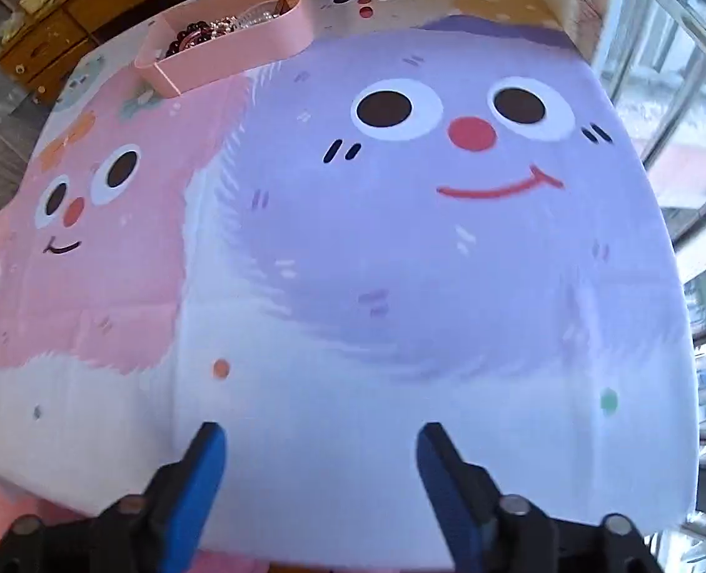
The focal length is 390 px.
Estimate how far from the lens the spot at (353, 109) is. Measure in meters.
0.26 meters

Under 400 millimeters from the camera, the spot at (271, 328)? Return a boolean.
true

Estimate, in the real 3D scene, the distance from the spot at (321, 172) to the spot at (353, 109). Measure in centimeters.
6 centimeters

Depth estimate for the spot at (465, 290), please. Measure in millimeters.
206 millimeters

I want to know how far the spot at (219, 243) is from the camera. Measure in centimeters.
25 centimeters

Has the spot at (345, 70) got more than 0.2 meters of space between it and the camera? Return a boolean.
true

